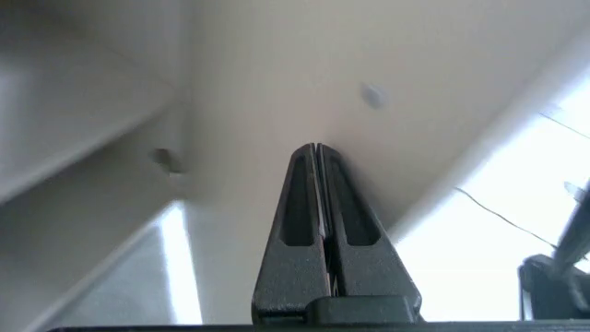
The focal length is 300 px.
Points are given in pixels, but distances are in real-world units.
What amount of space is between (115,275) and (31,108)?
412mm

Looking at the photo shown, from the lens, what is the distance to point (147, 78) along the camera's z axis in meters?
0.472

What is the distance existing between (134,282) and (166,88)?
44.3cm

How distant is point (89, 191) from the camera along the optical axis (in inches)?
23.93

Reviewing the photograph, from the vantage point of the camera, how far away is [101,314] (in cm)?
59.3

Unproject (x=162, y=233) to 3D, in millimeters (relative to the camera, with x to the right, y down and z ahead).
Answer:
(-323, 159, 728)

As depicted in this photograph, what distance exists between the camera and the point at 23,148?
33.7cm

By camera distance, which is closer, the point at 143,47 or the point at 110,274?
the point at 143,47

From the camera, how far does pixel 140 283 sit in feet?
2.140

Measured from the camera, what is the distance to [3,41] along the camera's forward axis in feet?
1.461

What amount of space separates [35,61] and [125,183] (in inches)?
11.15

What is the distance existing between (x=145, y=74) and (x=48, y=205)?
330mm

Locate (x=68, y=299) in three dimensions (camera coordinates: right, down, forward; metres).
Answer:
(-0.382, 0.221, 0.497)

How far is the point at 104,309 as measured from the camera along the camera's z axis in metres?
0.599

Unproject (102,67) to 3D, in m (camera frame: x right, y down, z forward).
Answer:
(-0.299, -0.157, 0.461)

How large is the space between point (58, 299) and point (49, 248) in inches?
3.71

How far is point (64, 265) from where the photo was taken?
0.515 m

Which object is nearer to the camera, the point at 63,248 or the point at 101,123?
the point at 101,123

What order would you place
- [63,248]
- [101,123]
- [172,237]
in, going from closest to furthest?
1. [101,123]
2. [63,248]
3. [172,237]

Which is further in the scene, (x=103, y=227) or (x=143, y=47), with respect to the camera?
(x=103, y=227)

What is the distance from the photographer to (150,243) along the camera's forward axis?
0.711 m

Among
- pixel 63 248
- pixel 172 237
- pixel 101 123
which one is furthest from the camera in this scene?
pixel 172 237

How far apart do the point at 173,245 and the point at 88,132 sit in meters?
0.420
